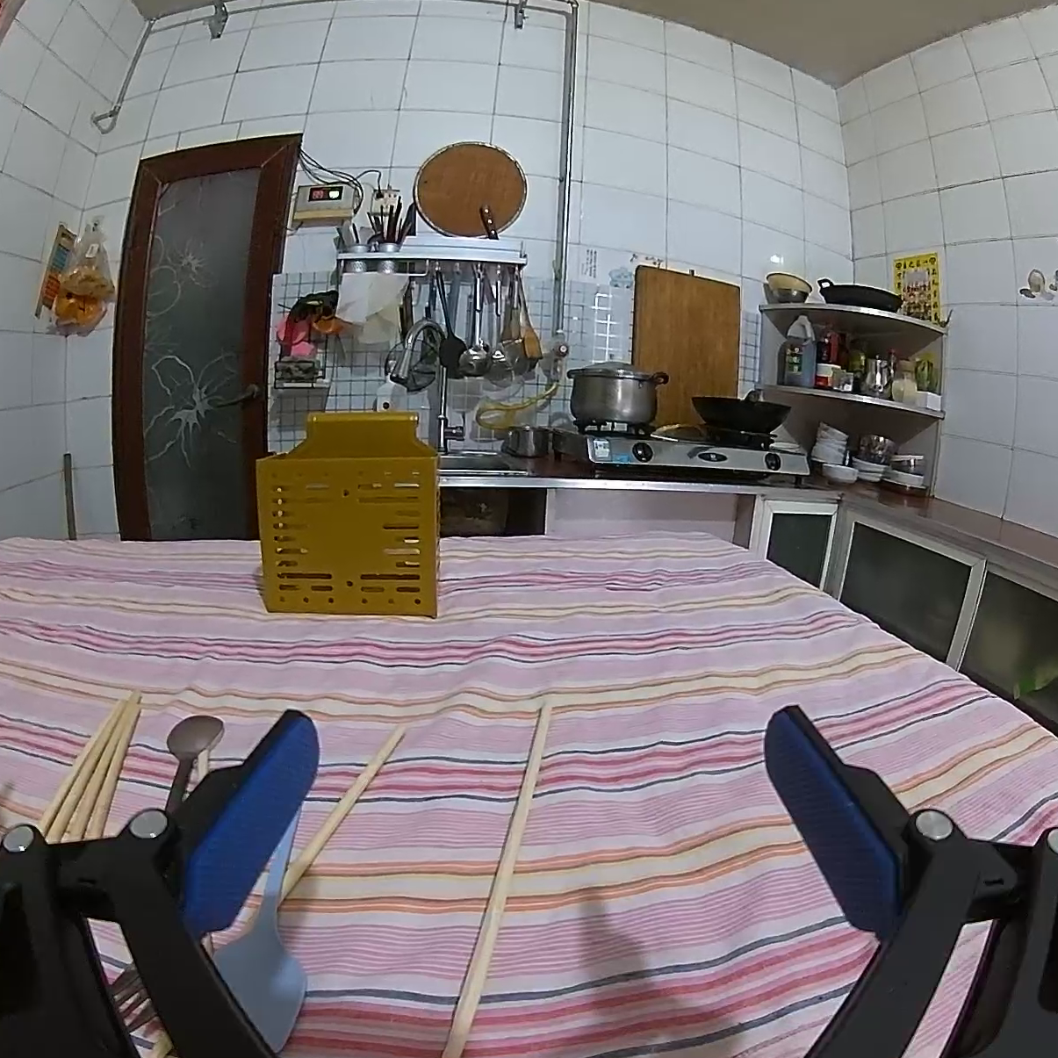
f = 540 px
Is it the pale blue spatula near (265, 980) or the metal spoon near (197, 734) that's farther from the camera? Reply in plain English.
Of the pale blue spatula near (265, 980) and the metal spoon near (197, 734), the one with the larger depth is the metal spoon.
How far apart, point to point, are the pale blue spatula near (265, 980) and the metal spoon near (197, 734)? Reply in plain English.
Between the pale blue spatula near (265, 980) and the metal spoon near (197, 734), the distance is 16.4 centimetres.
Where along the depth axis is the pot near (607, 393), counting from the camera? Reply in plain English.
The range from the camera to the pot near (607, 393) is 139.6 centimetres.
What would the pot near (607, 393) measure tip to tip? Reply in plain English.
Measured end to end, the pot near (607, 393) is approximately 23.1 centimetres.
